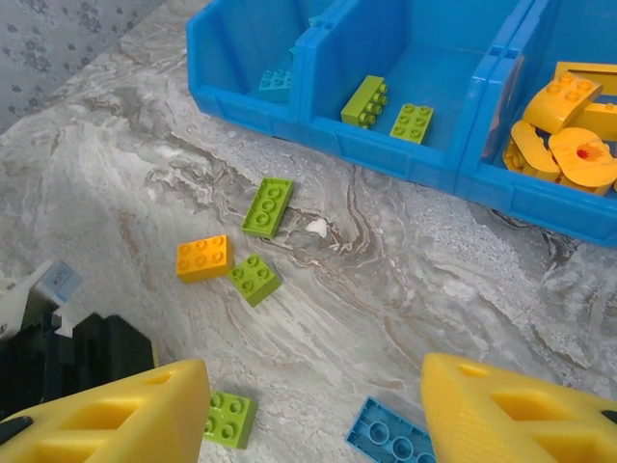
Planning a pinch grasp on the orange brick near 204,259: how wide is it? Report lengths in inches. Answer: approximately 1.4 in
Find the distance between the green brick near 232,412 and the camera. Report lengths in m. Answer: approximately 0.259 m
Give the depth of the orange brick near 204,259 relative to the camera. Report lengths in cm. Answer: approximately 33.1 cm
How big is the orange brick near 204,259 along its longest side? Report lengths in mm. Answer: approximately 50 mm
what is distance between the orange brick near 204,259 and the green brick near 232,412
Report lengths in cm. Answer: approximately 12.9 cm
